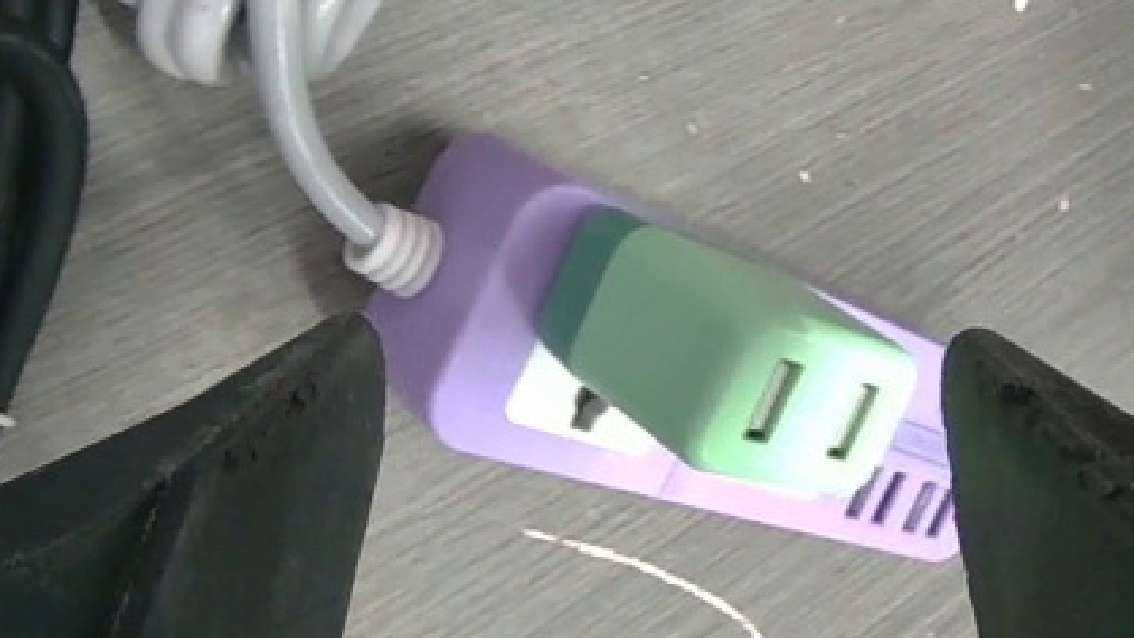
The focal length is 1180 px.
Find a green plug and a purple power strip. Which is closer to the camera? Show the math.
Green plug: at (698, 338), depth ≈ 16.3 cm
Purple power strip: at (505, 202), depth ≈ 19.1 cm
Depths: 16.3 < 19.1
Answer: green plug
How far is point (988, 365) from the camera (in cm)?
12.5
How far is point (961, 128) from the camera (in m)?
0.300
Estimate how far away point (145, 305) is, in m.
0.201
